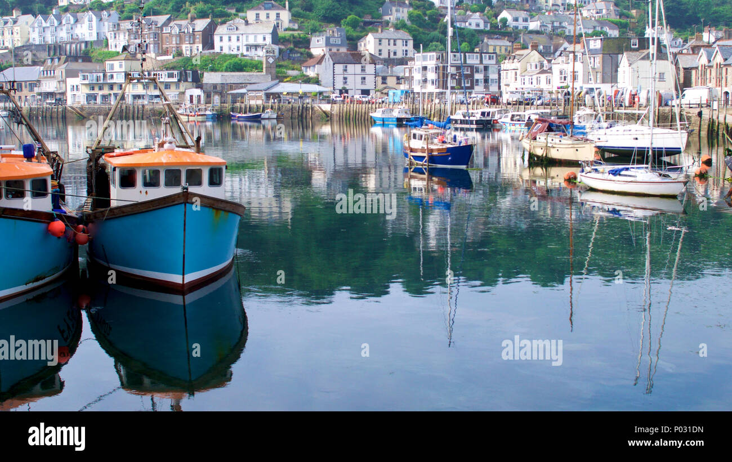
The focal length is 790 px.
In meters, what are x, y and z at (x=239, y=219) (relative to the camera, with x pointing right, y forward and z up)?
(-3.33, 20.72, 0.30)

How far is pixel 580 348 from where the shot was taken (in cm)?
1547

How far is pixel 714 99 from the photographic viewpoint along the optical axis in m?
68.9

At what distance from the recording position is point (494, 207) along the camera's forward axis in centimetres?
3228

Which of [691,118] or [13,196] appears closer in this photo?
[13,196]

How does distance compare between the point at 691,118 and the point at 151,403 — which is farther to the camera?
the point at 691,118

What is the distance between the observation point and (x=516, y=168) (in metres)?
46.9

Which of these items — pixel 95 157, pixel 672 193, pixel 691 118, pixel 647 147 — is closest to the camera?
pixel 95 157

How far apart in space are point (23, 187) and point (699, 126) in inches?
2253

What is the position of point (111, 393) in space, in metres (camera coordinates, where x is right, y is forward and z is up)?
(-4.44, 13.71, -2.83)

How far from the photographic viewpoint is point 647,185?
33.3 m

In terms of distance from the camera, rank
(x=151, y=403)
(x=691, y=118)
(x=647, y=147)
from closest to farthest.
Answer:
(x=151, y=403), (x=647, y=147), (x=691, y=118)

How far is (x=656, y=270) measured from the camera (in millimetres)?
21453

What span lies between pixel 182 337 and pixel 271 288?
3.93 metres

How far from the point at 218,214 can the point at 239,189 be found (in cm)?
1891

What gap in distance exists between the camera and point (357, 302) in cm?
1873

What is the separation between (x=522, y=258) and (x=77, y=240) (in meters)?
12.2

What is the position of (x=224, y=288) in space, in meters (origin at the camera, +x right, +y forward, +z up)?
(-3.57, 19.88, -1.45)

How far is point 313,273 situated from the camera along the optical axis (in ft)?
70.2

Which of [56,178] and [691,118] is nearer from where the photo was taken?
[56,178]

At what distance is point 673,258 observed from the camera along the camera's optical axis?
2289 cm

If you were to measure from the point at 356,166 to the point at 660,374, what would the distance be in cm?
3544

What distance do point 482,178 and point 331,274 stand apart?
2249 cm
